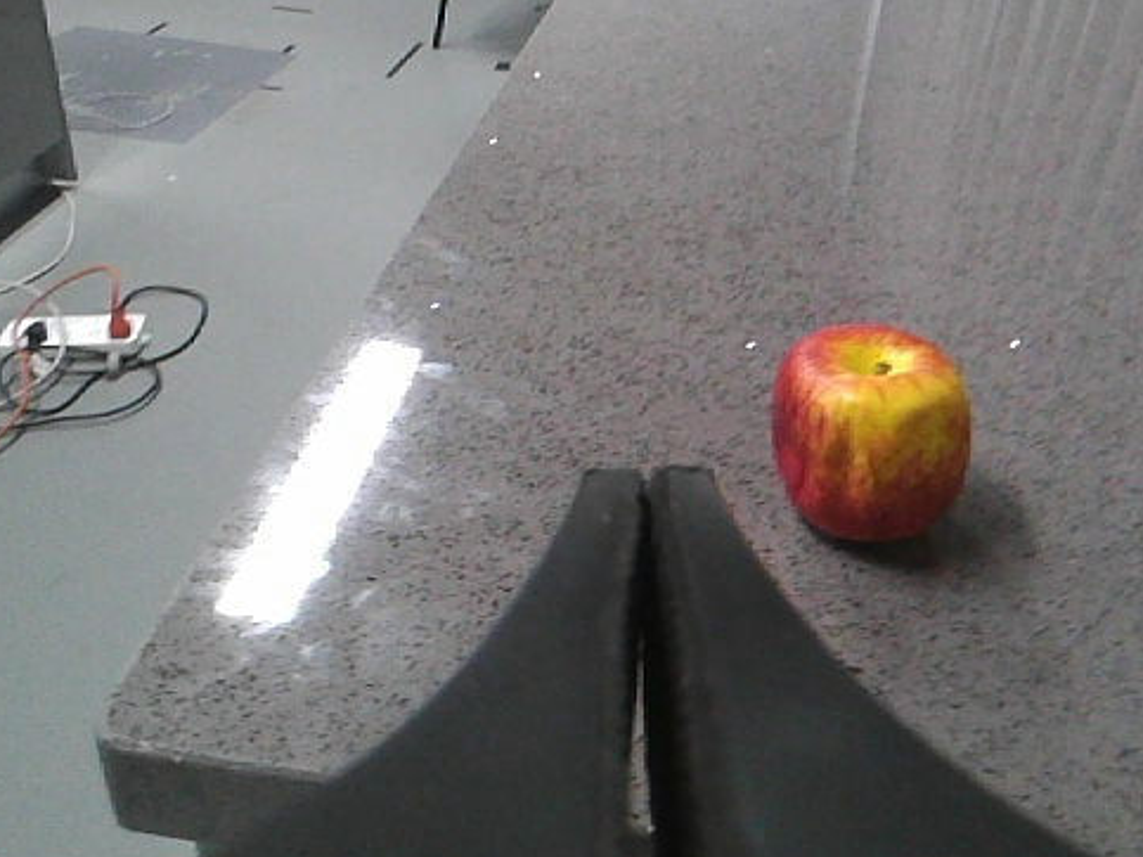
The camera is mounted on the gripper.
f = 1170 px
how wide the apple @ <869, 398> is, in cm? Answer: 6.8
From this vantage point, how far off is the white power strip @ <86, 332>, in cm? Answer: 192.0
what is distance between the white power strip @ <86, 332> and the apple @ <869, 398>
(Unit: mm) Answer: 1821
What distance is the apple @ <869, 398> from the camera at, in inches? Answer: 15.4
